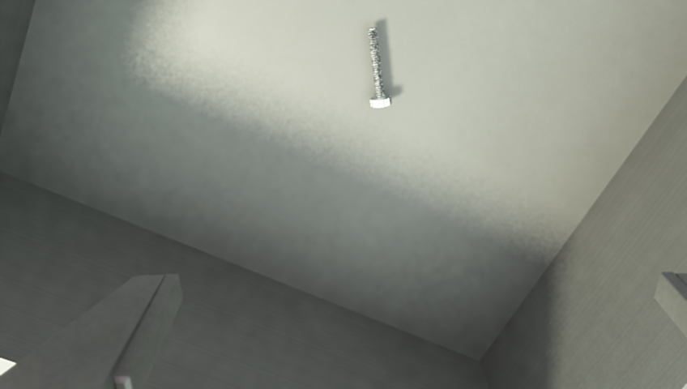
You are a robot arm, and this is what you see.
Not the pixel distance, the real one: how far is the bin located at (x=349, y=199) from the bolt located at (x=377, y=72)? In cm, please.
4.8 centimeters
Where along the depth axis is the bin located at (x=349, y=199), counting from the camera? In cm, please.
20.6 centimeters
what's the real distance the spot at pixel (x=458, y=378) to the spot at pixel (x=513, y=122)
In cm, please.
10.0 centimeters
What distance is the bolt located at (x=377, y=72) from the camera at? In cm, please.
18.3 centimeters
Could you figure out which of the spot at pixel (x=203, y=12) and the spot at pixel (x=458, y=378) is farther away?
the spot at pixel (x=458, y=378)
